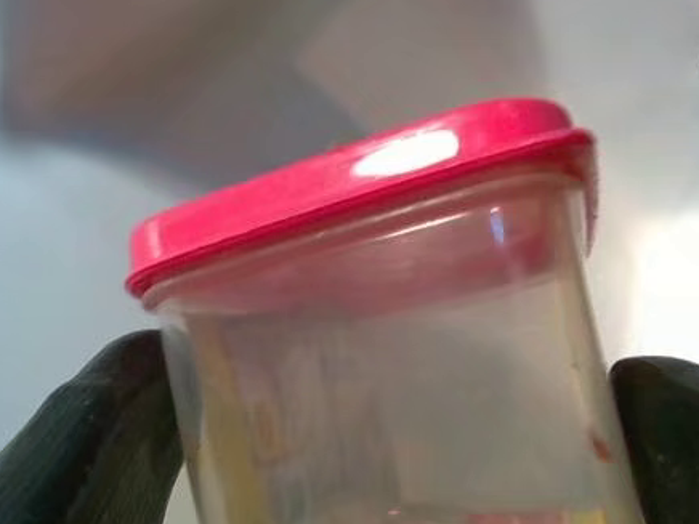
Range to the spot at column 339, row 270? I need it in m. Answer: Roughly 0.079 m
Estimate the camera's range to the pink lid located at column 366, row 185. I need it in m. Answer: Roughly 0.073 m
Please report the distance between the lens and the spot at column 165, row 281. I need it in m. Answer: Roughly 0.079 m
